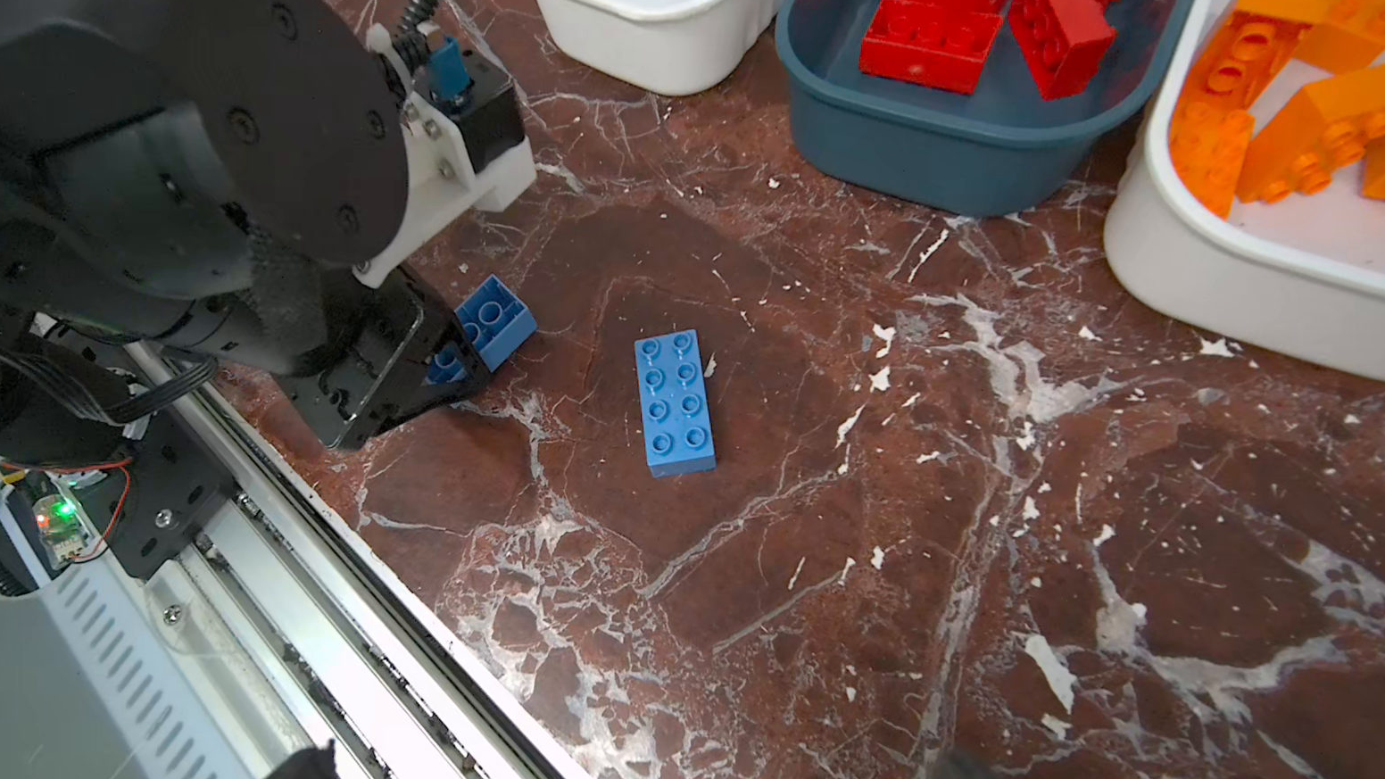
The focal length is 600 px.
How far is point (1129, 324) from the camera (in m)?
0.28
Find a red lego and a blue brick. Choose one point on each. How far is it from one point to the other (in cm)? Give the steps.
Red lego: pixel (1059, 26), depth: about 30.3 cm
Blue brick: pixel (667, 357), depth: about 30.2 cm
Difference across the image: about 25.2 cm
Depth difference = 30.3 - 30.2 = 0.1 cm
Total distance = sqrt(difference across the image^2 + depth difference^2) = sqrt(25.2^2 + 0.1^2) = 25.2 cm
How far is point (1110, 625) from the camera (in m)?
0.24
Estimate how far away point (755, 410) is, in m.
0.30
